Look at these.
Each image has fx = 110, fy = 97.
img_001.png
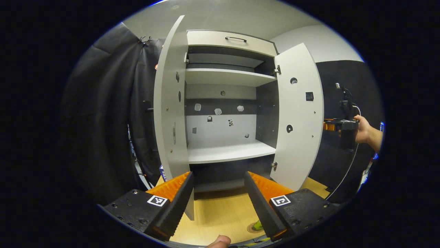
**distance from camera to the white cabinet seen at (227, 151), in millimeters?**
557 mm

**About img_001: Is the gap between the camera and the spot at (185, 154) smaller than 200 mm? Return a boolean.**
False

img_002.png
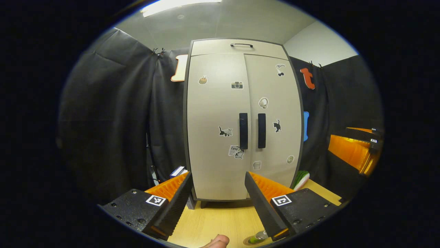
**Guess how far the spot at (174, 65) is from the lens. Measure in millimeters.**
725 mm

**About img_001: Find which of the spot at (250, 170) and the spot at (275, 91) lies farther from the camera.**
The spot at (250, 170)

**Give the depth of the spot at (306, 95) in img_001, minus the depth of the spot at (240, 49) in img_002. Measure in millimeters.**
-71 mm

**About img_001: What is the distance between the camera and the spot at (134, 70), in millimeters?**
531 mm

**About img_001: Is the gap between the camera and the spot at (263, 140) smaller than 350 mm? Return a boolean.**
False

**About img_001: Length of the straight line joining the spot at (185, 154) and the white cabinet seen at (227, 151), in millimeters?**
248 mm

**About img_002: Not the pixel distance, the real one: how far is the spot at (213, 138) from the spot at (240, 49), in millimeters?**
459 mm

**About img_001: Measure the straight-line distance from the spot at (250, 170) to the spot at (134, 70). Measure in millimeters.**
1153 mm

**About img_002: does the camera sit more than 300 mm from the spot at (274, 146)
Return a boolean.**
True

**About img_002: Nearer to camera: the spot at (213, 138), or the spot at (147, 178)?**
The spot at (213, 138)

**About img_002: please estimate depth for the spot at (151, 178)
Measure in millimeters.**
694 mm

